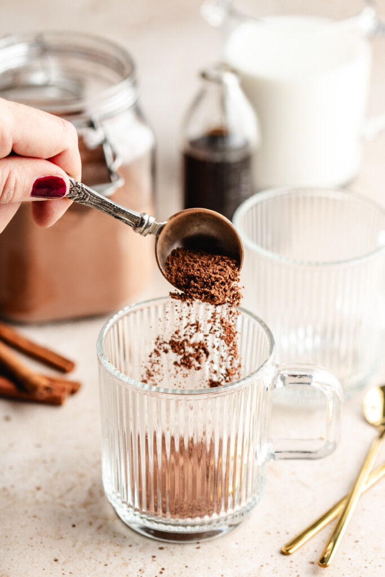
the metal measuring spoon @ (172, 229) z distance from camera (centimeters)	56.1
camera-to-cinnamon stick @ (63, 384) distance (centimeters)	66.3
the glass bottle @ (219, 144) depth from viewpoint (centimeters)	76.2
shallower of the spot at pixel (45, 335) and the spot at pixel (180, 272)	spot at pixel (180, 272)
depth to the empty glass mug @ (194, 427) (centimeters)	53.4
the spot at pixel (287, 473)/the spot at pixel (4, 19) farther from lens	spot at pixel (4, 19)
